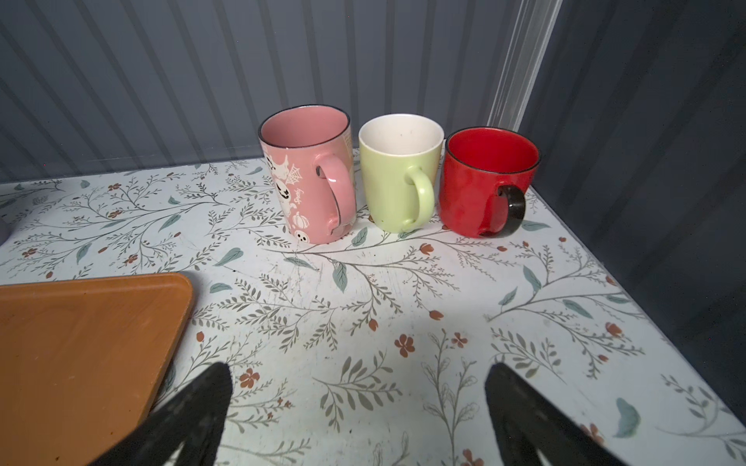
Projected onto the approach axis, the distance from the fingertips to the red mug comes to 163 millimeters.
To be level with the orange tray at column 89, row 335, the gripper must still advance 110 millimeters.
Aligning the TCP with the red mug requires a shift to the right.
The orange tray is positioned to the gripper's left.
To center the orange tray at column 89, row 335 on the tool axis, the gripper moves 241 millimeters left and 100 millimeters down.
